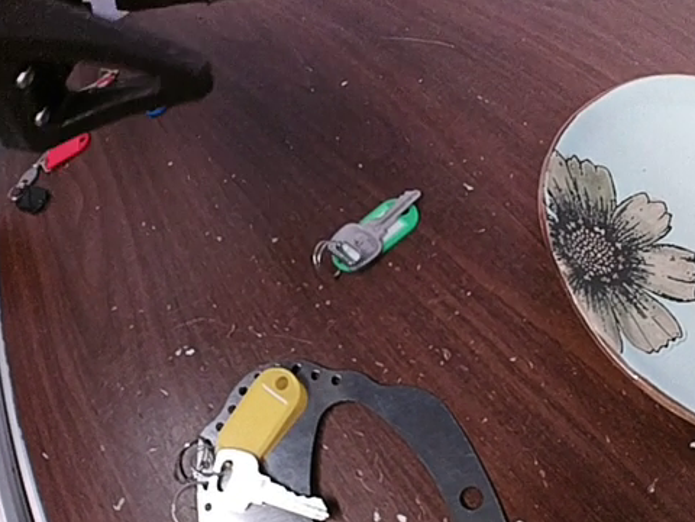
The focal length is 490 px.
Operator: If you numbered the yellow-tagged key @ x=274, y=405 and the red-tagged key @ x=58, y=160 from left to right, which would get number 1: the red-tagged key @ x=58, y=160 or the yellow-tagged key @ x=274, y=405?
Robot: the red-tagged key
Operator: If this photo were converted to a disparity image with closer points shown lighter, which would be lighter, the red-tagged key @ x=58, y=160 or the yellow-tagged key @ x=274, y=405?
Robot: the yellow-tagged key
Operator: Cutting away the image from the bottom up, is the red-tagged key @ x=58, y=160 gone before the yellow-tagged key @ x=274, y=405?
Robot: no
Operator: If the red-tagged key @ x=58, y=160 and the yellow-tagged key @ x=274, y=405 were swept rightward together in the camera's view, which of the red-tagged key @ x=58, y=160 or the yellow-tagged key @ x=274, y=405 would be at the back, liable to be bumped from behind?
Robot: the red-tagged key
